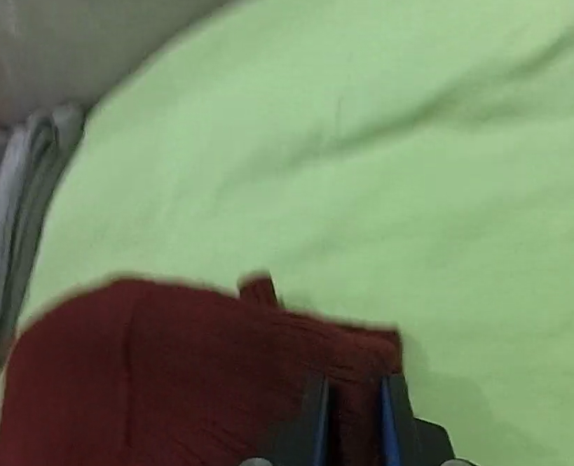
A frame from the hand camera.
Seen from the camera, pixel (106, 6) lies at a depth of 15.1 inches.
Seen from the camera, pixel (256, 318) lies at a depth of 6.2 inches.
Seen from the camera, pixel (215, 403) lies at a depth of 5.7 inches.
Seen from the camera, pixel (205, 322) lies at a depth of 6.5 inches.
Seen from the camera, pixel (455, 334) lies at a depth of 5.5 inches.
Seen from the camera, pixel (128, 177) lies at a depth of 13.5 inches.
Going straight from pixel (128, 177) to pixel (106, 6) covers 8.1 inches.
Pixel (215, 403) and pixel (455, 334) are 3.5 inches apart.
